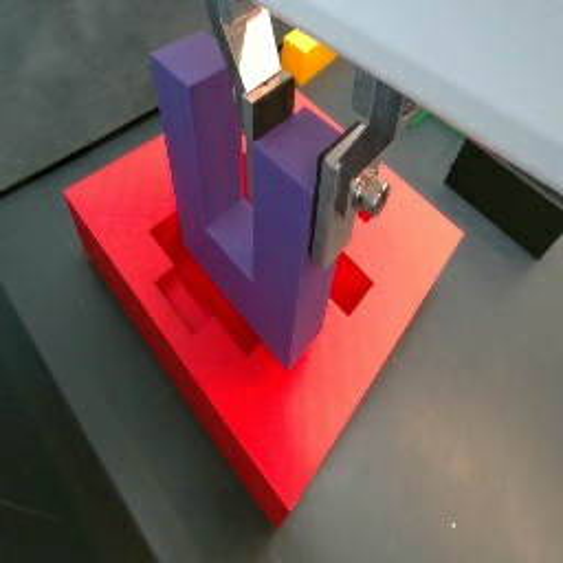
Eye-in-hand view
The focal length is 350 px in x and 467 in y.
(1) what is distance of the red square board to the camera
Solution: 196 millimeters
